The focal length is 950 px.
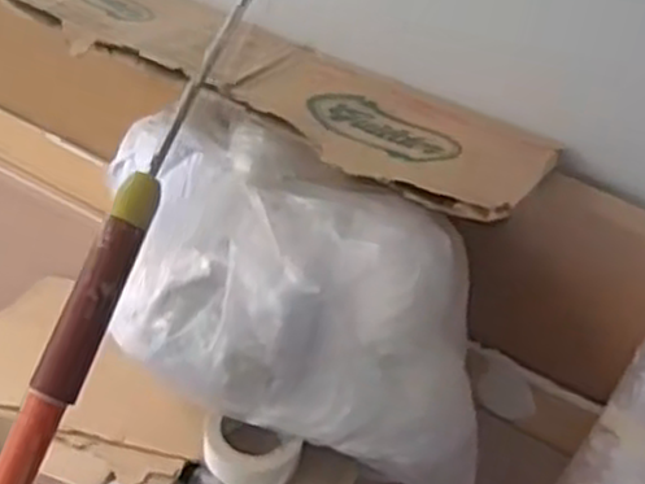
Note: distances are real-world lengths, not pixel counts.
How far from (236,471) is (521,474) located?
1.615 ft

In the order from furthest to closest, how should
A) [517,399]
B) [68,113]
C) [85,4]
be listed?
[68,113], [517,399], [85,4]

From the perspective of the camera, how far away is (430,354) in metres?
1.049

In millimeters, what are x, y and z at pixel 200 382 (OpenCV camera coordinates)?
(-130, 149, 1002)

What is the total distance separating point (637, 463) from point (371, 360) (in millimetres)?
341

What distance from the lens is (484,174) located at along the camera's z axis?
1.023 m

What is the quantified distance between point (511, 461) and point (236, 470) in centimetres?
48.5

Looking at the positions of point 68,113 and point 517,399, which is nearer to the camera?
point 517,399

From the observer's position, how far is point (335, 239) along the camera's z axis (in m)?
1.050

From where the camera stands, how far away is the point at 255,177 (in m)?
1.069

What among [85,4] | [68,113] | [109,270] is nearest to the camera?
[109,270]

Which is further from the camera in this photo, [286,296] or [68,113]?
[68,113]

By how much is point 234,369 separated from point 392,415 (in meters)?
0.183

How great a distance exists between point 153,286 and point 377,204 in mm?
258

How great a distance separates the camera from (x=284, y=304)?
99.5 cm

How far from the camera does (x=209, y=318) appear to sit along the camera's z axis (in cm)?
98.2

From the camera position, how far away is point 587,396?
1.272 m

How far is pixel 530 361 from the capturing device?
128.2cm

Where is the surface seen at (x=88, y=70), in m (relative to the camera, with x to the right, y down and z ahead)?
(-0.369, -0.272, 1.480)

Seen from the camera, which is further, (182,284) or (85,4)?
(85,4)

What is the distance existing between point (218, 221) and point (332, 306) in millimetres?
160

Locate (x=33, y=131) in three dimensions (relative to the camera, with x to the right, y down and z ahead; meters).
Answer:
(-0.466, -0.180, 1.493)

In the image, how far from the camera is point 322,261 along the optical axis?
1030mm
